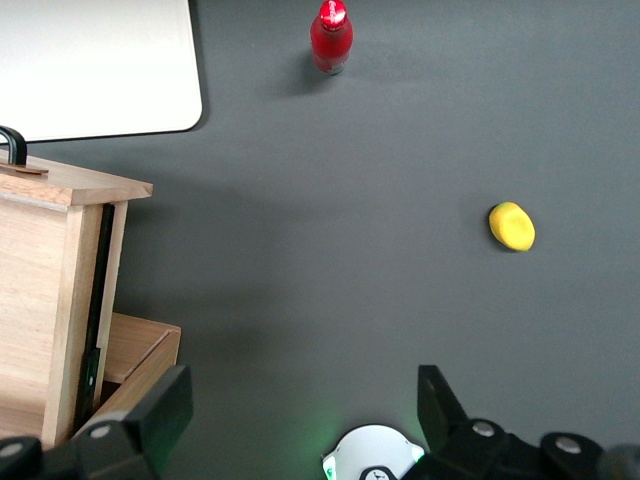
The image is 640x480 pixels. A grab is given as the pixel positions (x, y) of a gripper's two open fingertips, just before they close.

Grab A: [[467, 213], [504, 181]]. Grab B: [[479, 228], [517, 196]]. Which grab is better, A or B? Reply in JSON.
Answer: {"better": "B", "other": "misses"}

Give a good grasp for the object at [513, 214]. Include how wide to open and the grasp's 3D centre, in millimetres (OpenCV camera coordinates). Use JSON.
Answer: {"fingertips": [[508, 197], [513, 251]], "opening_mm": 89, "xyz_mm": [299, -25, 616]}

